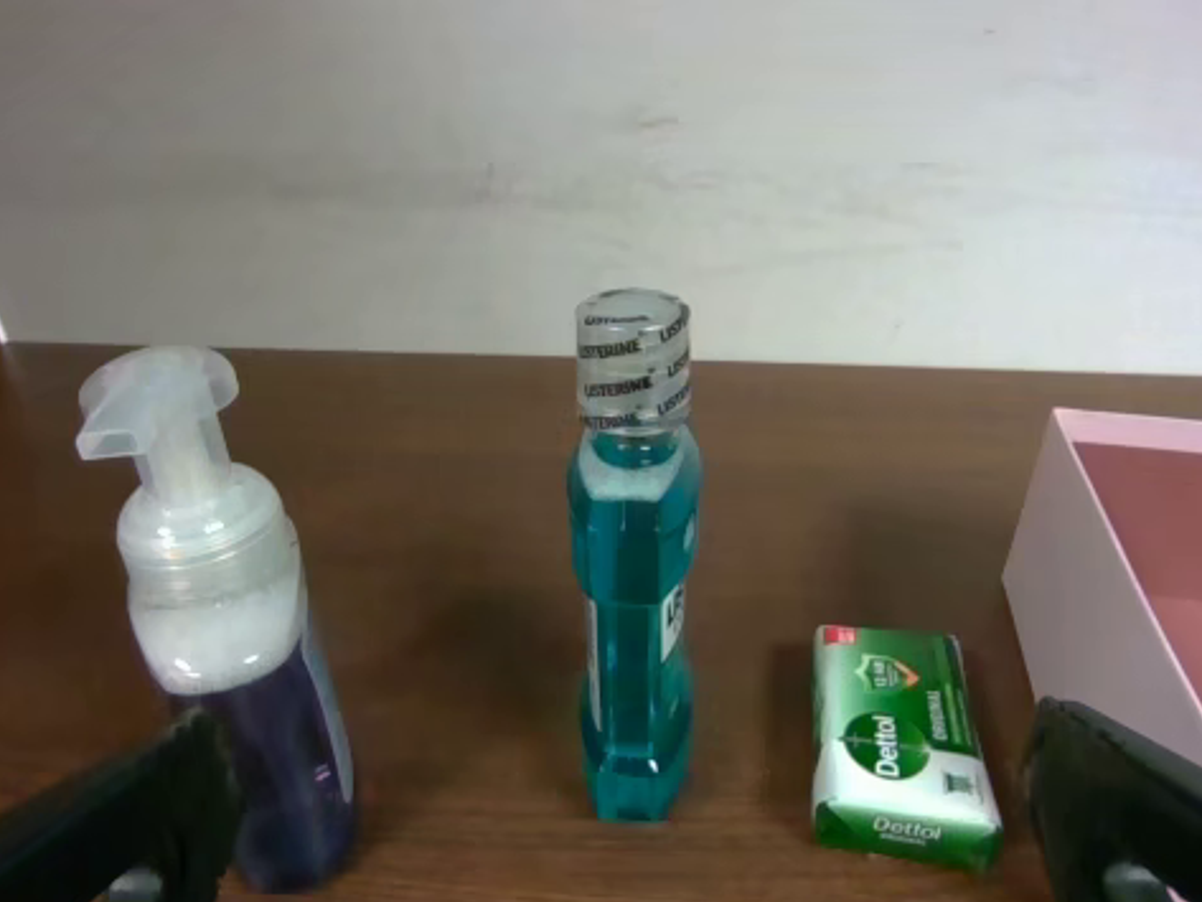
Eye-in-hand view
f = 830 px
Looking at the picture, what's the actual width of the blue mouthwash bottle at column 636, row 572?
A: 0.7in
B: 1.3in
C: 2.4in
B
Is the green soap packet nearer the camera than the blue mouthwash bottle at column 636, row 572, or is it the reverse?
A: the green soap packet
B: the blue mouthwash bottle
B
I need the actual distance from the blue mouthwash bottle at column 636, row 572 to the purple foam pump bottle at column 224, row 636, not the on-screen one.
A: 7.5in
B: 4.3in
B
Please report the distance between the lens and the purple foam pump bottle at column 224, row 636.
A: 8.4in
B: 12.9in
A
